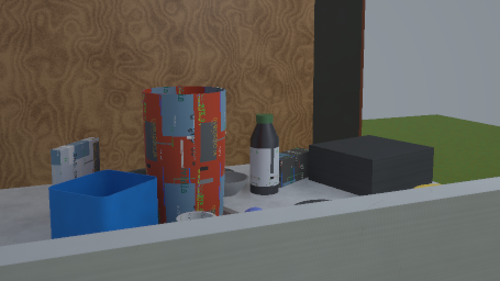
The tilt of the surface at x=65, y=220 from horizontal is 90°.
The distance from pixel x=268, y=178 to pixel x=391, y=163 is 0.21 meters.
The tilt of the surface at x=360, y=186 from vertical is 0°.
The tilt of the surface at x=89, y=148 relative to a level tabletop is 90°.
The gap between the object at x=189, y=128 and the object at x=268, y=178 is 0.11 meters.
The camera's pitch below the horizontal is 11°.
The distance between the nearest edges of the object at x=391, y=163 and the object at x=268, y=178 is 0.09 meters.
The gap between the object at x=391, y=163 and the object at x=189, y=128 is 0.24 meters.
